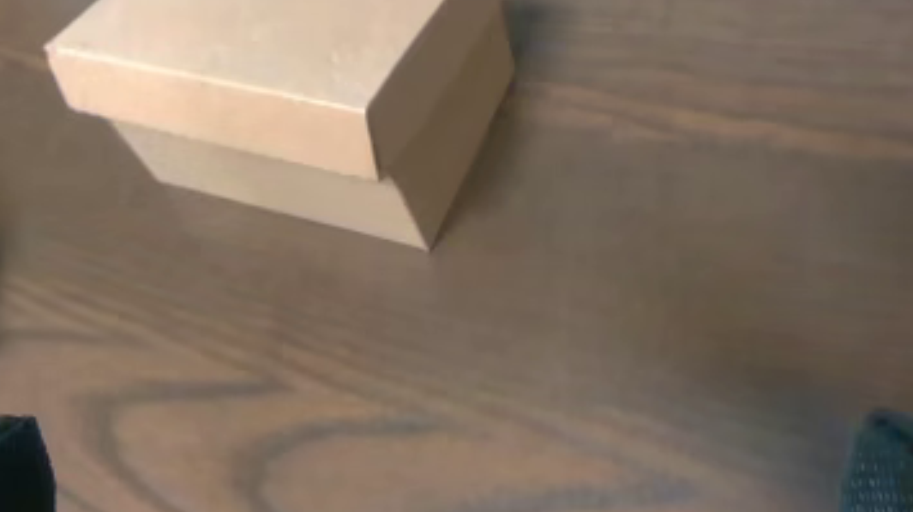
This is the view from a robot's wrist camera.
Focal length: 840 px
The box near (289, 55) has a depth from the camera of 0.387 m.
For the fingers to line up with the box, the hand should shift 0.072 m left.
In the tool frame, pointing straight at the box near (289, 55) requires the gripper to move down.
